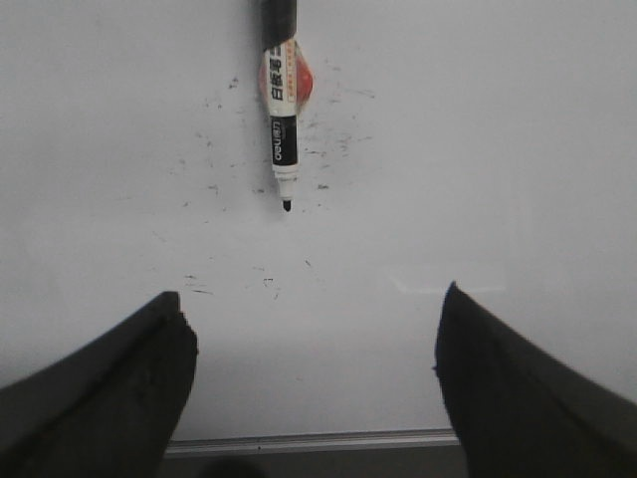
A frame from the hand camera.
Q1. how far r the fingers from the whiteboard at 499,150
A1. 22.2 cm.

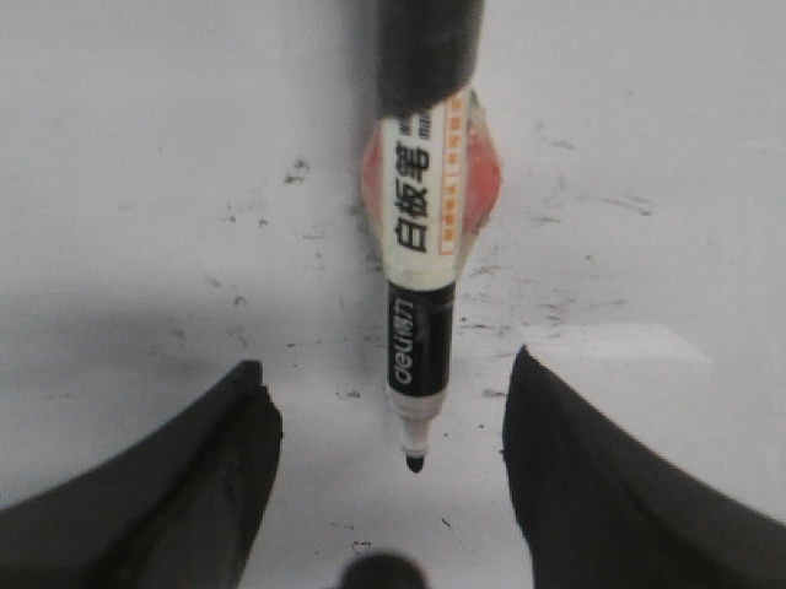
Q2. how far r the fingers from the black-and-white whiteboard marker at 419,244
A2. 3.8 cm.

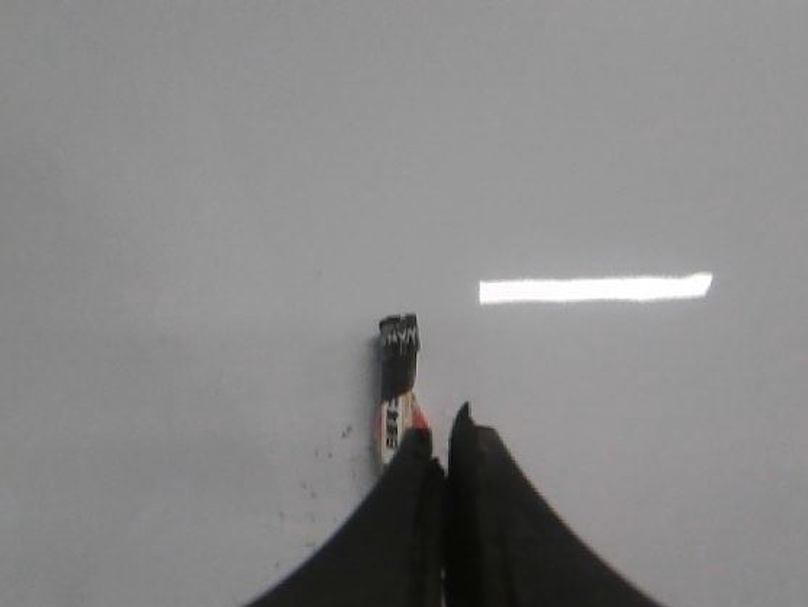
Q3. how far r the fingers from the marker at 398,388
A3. 25.8 cm.

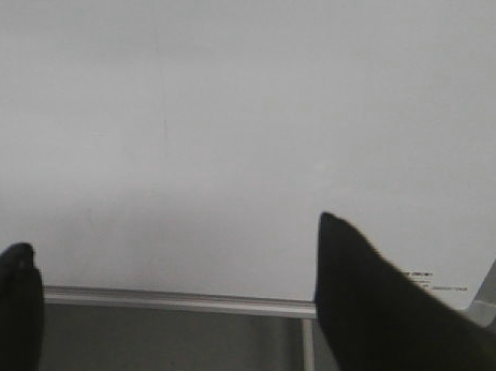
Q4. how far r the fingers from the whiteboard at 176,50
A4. 18.7 cm.

